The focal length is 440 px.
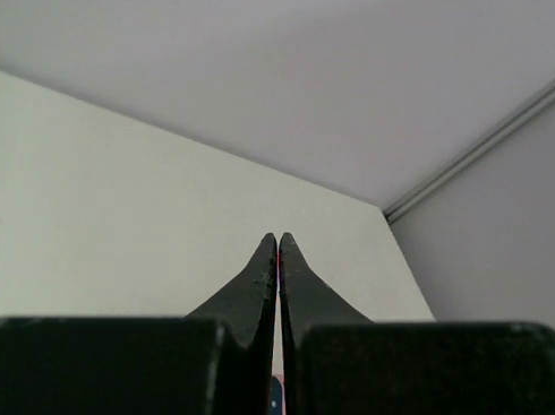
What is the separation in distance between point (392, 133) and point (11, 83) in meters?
0.631

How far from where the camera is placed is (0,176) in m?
0.450

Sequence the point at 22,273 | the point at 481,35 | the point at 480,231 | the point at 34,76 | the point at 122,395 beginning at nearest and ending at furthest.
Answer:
the point at 122,395 < the point at 22,273 < the point at 34,76 < the point at 481,35 < the point at 480,231

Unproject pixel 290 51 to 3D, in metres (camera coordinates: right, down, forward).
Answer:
(0.017, -0.225, 0.628)

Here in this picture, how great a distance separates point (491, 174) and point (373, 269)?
340 millimetres

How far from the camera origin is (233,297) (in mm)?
94

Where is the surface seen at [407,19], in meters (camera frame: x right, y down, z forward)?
(0.192, -0.279, 0.642)

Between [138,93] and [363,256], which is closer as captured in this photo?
[138,93]

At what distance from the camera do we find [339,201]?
94.5 centimetres

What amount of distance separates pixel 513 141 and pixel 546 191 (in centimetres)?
12.9

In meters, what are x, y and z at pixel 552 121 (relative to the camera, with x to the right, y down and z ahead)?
(0.550, -0.172, 0.869)

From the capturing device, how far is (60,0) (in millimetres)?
487

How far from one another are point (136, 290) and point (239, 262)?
6.70 inches

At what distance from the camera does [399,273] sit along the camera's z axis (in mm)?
930

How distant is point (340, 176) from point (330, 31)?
34.8cm

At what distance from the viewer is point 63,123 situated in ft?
1.812

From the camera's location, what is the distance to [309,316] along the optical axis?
83 millimetres

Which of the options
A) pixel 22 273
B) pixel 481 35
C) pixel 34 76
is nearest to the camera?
pixel 22 273

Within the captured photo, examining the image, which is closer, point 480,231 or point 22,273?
point 22,273

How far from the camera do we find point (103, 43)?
541 mm

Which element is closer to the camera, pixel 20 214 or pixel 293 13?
pixel 20 214

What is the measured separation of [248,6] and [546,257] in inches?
27.54

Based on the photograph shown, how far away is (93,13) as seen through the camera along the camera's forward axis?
507 millimetres
